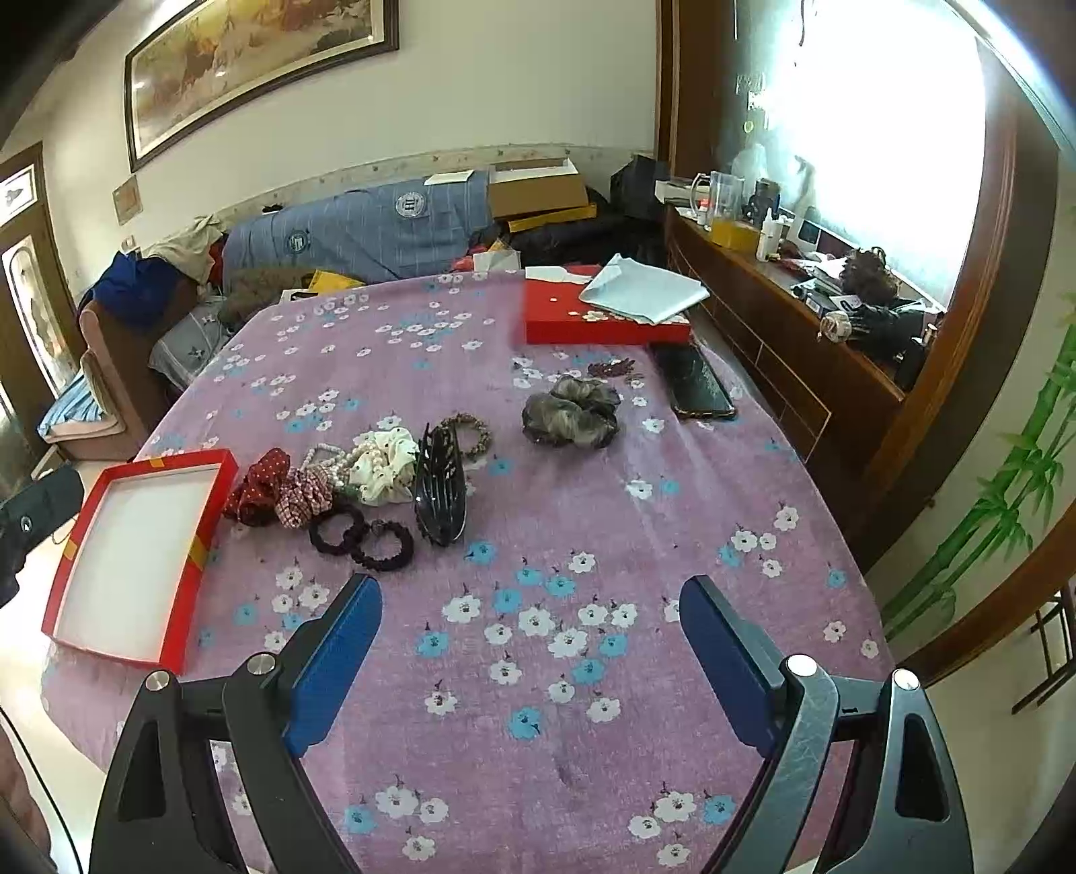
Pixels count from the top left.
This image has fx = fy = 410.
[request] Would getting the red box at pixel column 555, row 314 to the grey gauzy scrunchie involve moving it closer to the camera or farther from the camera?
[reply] Closer.
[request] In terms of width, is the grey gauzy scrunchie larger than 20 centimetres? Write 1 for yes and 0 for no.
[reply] 0
